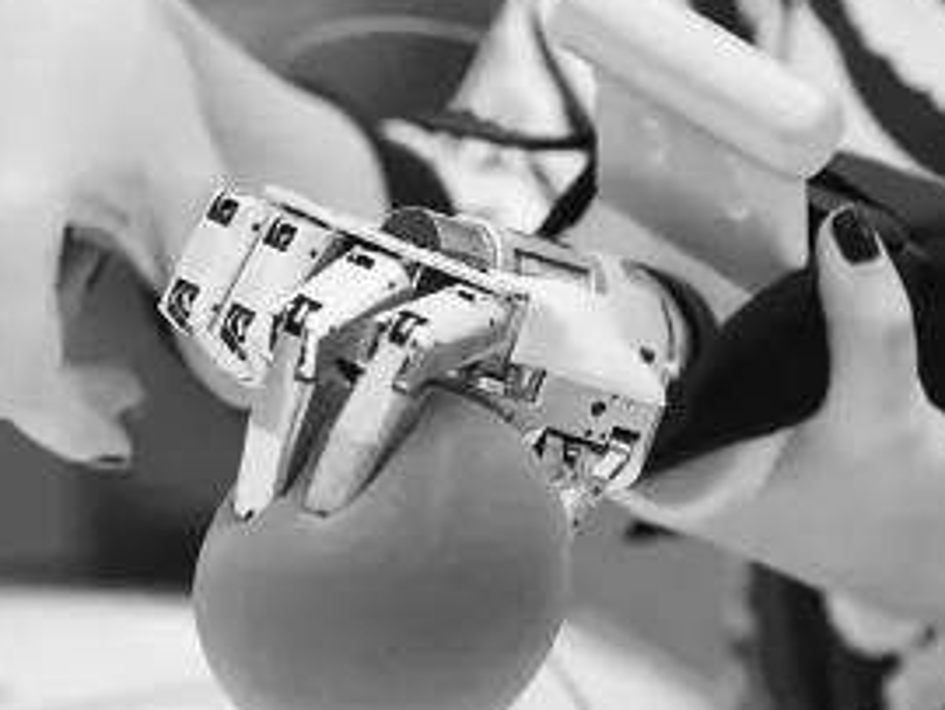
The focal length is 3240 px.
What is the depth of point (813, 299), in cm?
84.4
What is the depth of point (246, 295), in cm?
71.8
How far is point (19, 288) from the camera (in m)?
0.86
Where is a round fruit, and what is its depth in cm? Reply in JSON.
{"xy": [393, 596], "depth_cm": 66.8}
